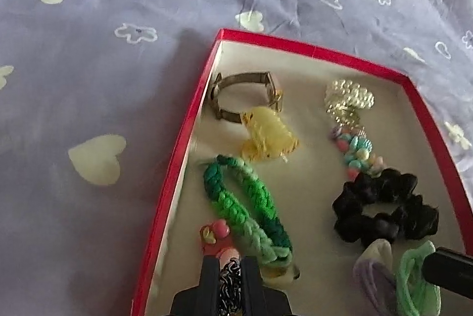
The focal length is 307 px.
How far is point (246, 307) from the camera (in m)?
0.088
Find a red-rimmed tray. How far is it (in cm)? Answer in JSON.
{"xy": [443, 156], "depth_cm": 21.1}
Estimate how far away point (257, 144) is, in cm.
19.8
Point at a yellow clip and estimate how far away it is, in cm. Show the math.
Pixel: (267, 135)
Edge pixels: (269, 107), (269, 159)
Size in pixels = 159 − 107 = 52 px
Actual size ≈ 3.5 cm
Distance = focal length × actual size / size in pixels = 307 × 3.5 / 52 = 20.7 cm
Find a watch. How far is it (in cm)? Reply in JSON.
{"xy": [242, 93], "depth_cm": 25.1}
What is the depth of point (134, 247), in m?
0.150
